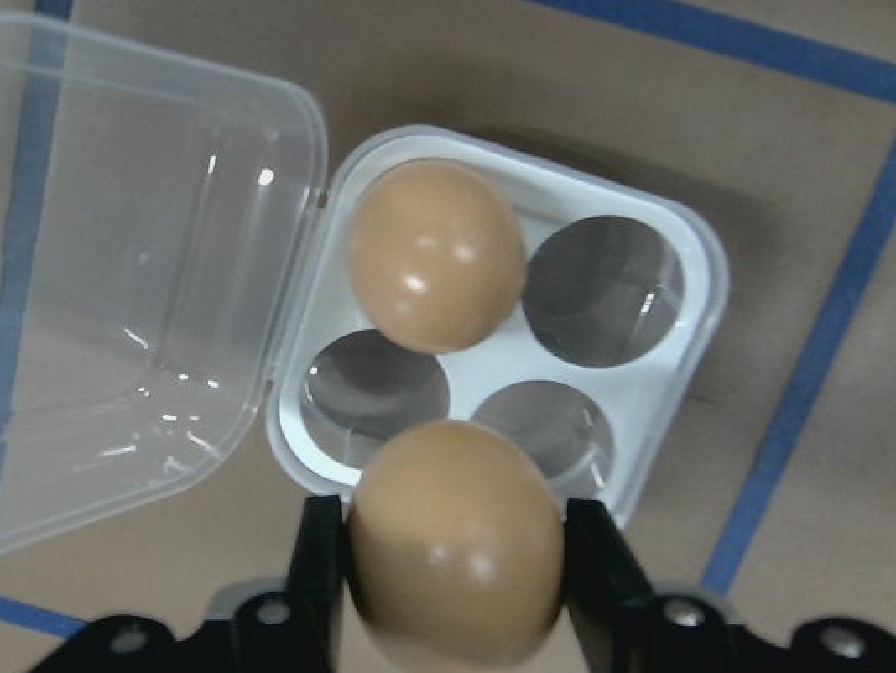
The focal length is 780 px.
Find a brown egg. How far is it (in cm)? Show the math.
Position in the image: (437, 250)
Endpoints: (369, 190), (500, 322)
Size in the image = sqrt((500 - 369)^2 + (322 - 190)^2) = 186 px
True size: about 4.2 cm
Depth = focal length * true size / size in the image = 780 * 4.2 / 186 = 17.6 cm
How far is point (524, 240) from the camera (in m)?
0.180
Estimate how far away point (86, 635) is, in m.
0.106
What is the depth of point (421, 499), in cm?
13.1
